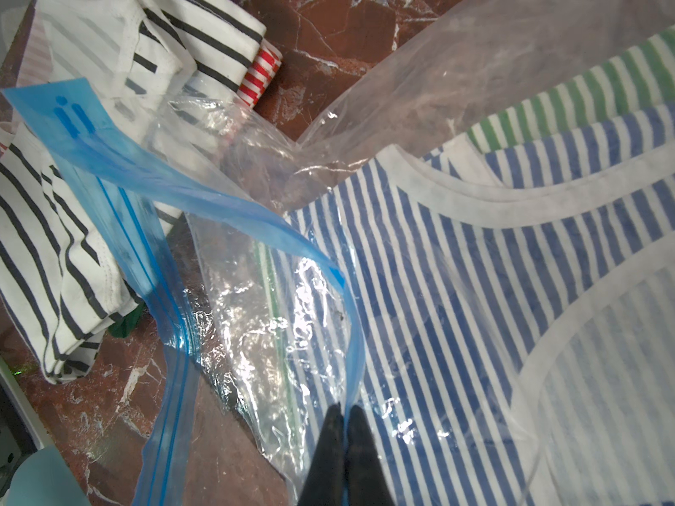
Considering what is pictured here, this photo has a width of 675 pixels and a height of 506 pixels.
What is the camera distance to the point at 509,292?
16.2 cm

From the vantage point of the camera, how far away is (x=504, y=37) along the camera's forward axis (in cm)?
17.9

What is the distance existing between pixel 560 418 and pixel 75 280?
339mm

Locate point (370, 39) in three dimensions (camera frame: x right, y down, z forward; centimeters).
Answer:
(2.4, -14.7, 21.0)

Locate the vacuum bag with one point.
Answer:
(253,315)

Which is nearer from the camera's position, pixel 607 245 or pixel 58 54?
pixel 607 245

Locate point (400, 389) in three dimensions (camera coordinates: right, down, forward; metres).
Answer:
(0.039, 0.079, 0.175)

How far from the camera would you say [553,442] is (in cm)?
15.0

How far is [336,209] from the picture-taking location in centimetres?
19.9

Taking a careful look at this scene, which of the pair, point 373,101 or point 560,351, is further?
point 373,101

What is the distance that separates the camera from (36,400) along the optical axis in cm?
30.0

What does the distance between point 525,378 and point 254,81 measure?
0.26 meters

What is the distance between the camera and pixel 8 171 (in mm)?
272

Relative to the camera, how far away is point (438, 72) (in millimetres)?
191

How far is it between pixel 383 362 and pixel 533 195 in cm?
12.9

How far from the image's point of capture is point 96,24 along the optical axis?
0.733 ft

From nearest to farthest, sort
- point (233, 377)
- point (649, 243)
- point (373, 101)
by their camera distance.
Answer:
1. point (649, 243)
2. point (373, 101)
3. point (233, 377)

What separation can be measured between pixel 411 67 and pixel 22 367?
0.47m
